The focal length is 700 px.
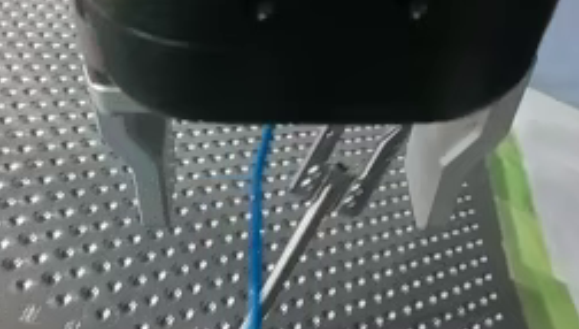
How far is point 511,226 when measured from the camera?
583 millimetres

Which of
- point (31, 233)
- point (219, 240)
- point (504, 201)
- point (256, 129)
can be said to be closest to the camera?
point (31, 233)

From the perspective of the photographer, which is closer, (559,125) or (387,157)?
(387,157)

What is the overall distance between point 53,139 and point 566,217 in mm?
460

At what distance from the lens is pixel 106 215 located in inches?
15.38

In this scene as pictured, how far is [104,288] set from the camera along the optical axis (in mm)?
346

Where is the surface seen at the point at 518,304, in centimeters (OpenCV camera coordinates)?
(15.7, 9.7, 49.4)

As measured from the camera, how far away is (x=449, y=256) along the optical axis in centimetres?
50.6

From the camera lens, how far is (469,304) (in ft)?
1.546

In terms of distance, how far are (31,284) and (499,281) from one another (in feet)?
1.073

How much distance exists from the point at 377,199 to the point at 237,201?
12.6 cm

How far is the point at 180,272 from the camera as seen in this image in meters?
0.384

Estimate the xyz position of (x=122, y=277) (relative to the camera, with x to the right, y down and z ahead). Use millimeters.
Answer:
(-87, 59, 357)

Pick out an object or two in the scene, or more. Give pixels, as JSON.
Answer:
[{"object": "blue cable", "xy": [253, 261]}]

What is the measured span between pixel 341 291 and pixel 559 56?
731 mm

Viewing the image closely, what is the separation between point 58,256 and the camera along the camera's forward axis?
0.354 metres

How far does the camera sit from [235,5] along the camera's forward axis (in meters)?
0.079

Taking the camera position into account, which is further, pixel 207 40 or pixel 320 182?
pixel 320 182
